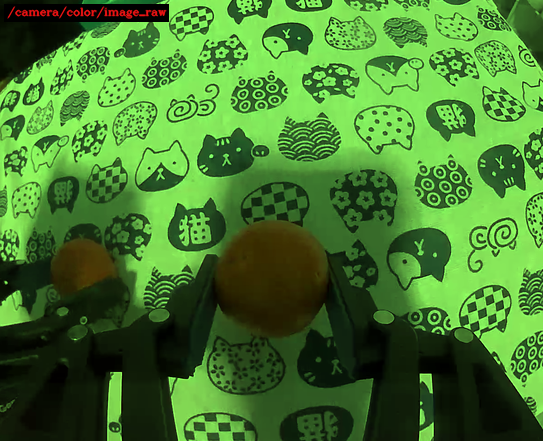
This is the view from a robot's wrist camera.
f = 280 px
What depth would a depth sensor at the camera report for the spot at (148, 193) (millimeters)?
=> 179 mm
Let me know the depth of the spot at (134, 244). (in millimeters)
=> 172 mm
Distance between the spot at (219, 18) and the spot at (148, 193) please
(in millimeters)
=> 156 mm
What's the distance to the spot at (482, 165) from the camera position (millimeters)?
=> 145 mm
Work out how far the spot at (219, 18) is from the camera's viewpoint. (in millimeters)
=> 187 mm
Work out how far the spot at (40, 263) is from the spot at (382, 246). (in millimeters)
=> 256 mm
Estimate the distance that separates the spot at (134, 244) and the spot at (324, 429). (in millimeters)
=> 163 mm
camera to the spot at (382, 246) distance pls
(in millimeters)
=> 151 mm
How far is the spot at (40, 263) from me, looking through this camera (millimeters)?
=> 173 mm
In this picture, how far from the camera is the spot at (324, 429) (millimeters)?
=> 121 mm
